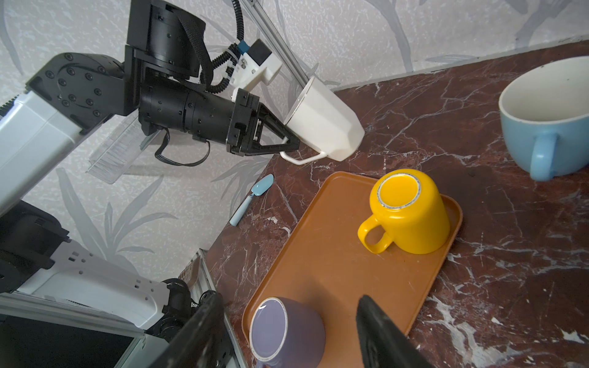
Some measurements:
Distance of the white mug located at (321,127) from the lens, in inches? 11.5 in
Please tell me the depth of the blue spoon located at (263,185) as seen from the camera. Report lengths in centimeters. 68.6 cm
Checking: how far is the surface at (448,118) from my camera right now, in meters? 0.387 m
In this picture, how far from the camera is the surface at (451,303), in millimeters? 253 mm
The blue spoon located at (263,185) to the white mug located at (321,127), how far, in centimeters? 42.2 cm
